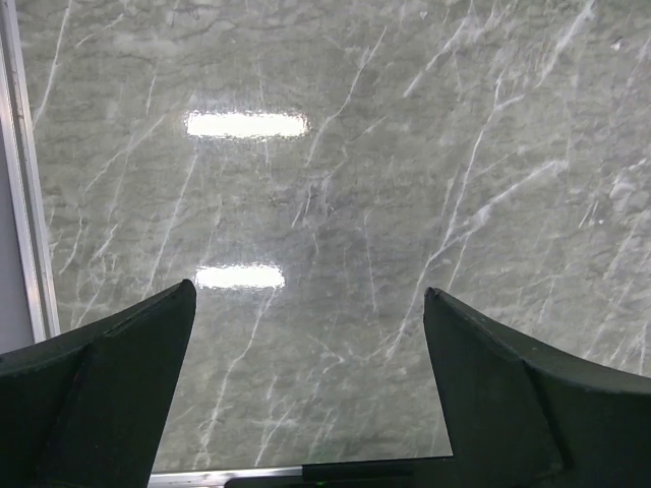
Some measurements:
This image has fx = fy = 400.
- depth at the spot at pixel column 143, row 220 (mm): 346
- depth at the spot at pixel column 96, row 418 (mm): 86
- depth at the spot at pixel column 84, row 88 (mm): 320
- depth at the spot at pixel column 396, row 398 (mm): 404
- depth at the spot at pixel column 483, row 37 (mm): 339
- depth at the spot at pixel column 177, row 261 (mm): 356
